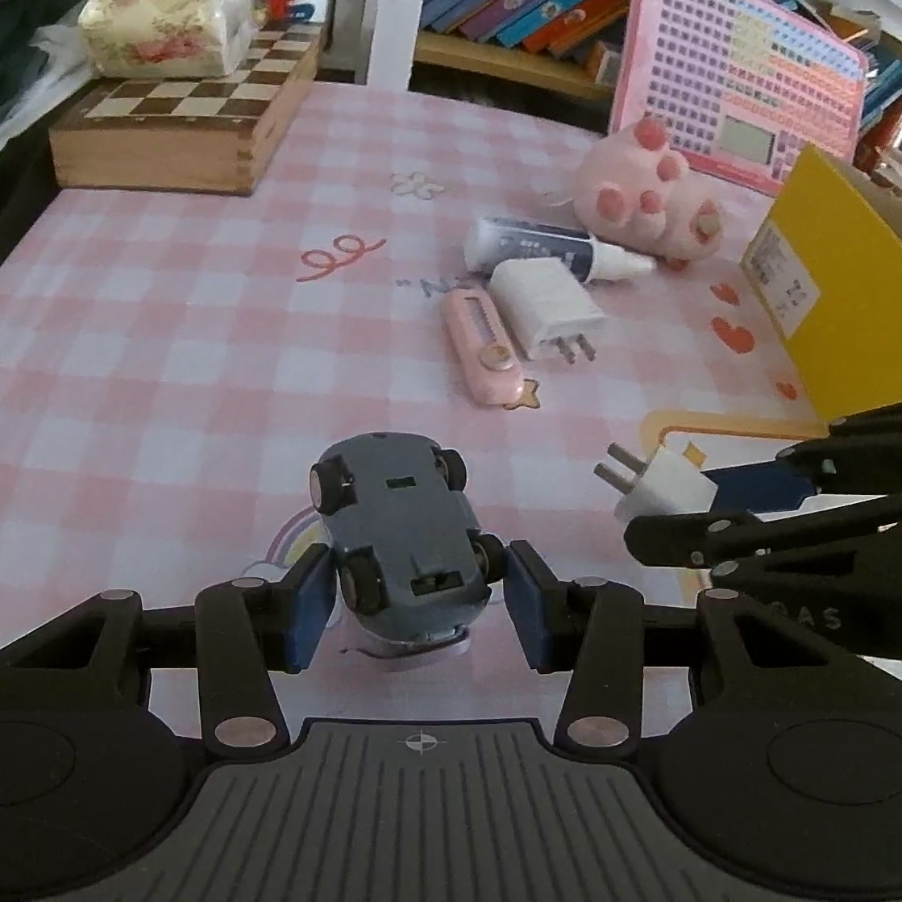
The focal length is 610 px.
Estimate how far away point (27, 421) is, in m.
0.225
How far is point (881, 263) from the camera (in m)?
0.270
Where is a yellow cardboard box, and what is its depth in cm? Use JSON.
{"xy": [886, 303], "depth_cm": 26.6}
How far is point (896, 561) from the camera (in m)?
0.099
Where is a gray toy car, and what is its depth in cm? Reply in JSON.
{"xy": [415, 558], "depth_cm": 14.3}
